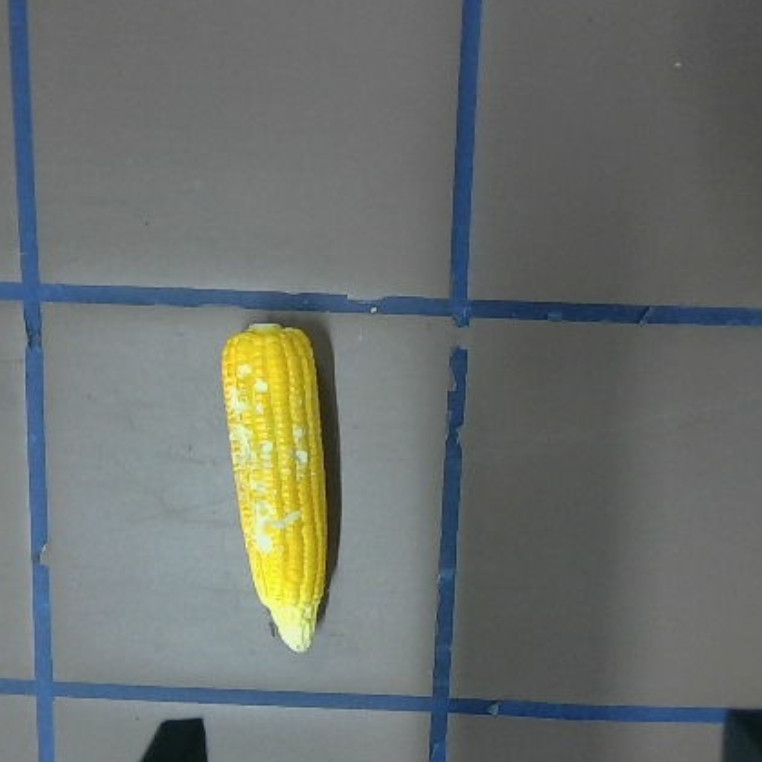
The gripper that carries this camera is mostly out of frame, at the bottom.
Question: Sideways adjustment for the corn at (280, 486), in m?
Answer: 0.072 m to the left

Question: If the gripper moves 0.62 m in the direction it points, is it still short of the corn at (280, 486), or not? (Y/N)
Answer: N

